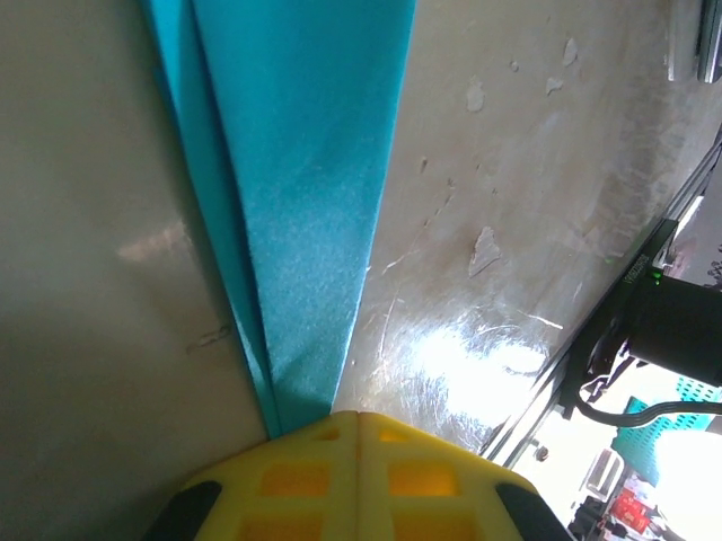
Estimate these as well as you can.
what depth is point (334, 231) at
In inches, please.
About 2.8 inches from the camera.
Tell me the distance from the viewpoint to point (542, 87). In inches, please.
About 4.4 inches from the camera.
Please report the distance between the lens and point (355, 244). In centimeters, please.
Looks like 7.5 centimeters.
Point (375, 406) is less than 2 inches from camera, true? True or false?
False.
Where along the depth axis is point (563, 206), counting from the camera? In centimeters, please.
Its depth is about 15.5 centimeters.
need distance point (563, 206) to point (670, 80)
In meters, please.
Looks like 0.118 meters.
